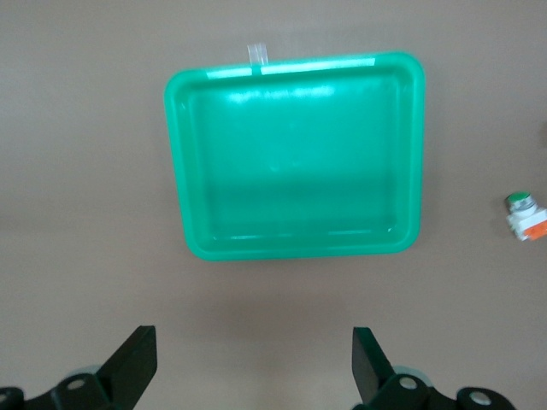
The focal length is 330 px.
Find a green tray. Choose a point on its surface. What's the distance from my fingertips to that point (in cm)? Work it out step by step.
Where the fingertips would meet: at (255, 333), depth ≈ 16.4 cm
Green tray: at (296, 153), depth ≈ 46.6 cm
Ahead = object depth - fingertip depth = 46.6 - 16.4 = 30.2 cm
Right of the fingertips ≈ 3.8 cm
Down from the fingertips ≈ -14.0 cm
Straight-line distance = √(ahead² + right² + down²) = √(30.2² + 3.8² + (-14.0)²) = 33.5 cm
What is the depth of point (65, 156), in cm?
48.7
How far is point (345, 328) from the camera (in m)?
0.532
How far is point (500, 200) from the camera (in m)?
0.466
